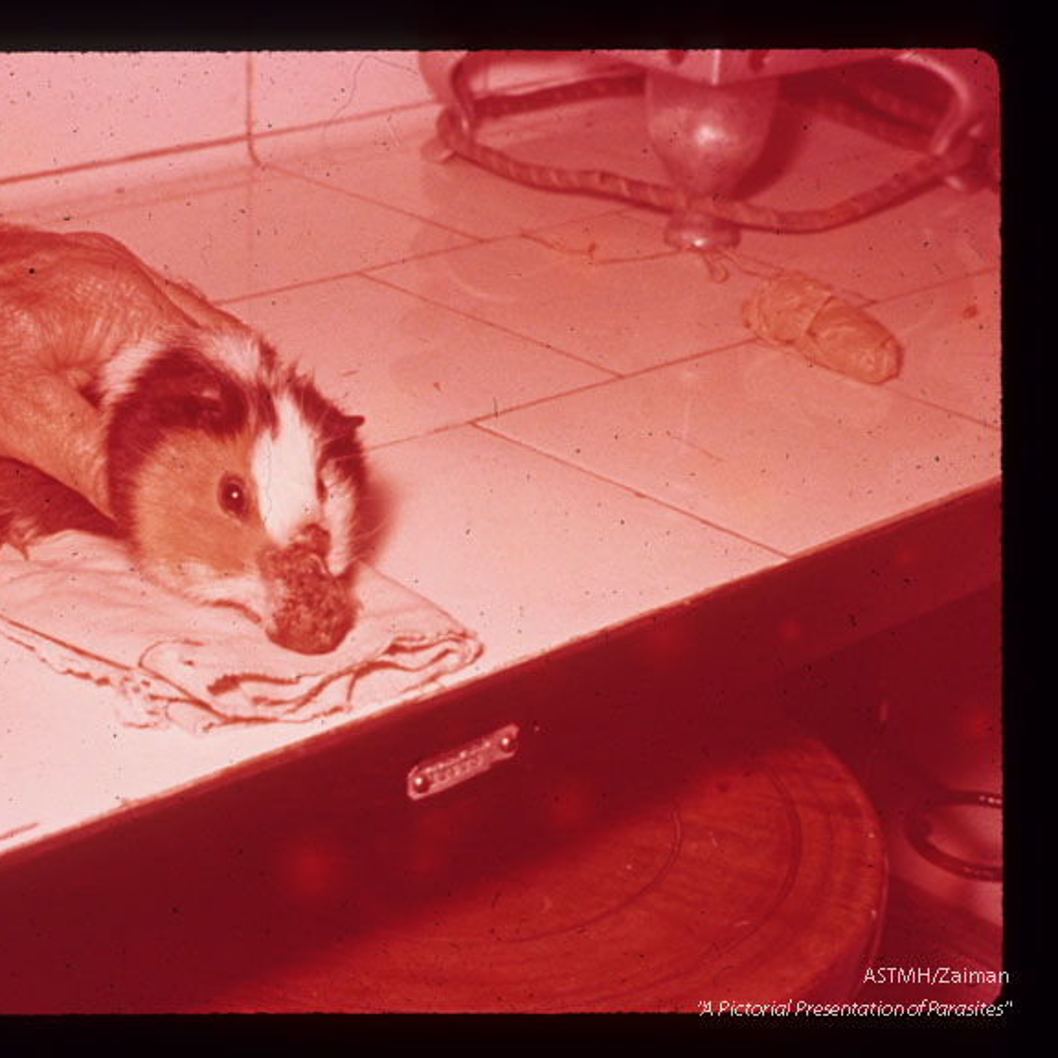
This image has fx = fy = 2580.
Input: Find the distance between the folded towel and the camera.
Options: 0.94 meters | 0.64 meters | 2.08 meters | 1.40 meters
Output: 0.94 meters
